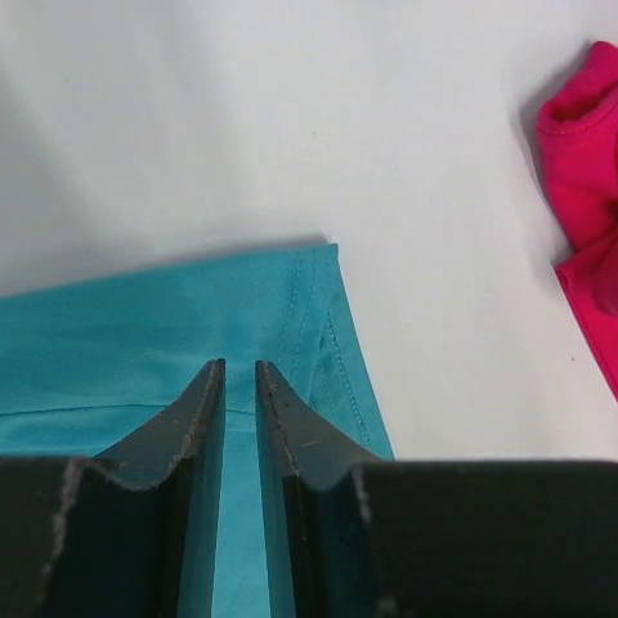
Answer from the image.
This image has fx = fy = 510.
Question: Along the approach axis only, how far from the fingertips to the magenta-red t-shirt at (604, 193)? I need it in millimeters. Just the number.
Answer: 99

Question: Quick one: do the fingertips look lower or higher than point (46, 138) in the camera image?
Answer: lower

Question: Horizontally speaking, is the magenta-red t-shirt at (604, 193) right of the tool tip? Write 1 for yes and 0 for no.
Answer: 1

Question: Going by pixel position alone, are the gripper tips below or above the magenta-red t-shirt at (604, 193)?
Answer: below

